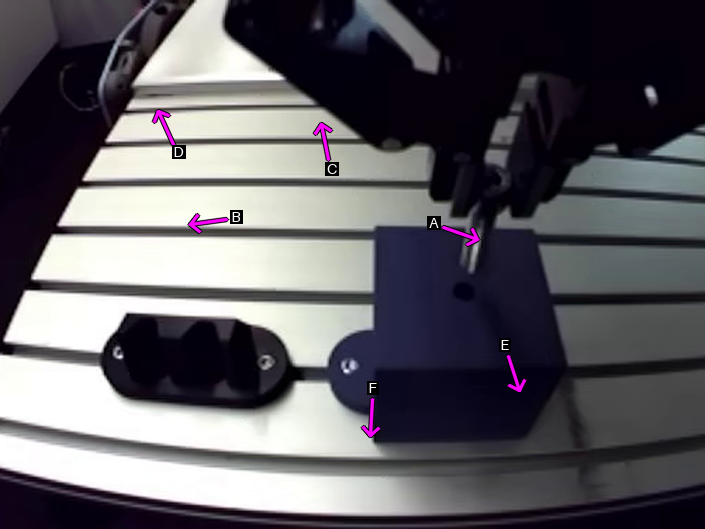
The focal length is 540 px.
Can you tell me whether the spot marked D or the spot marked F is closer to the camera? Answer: It's the spot marked F.
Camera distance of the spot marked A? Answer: Maybe 191 millimetres.
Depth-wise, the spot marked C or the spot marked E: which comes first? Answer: That's the spot marked E.
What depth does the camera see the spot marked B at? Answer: That's 346 millimetres.
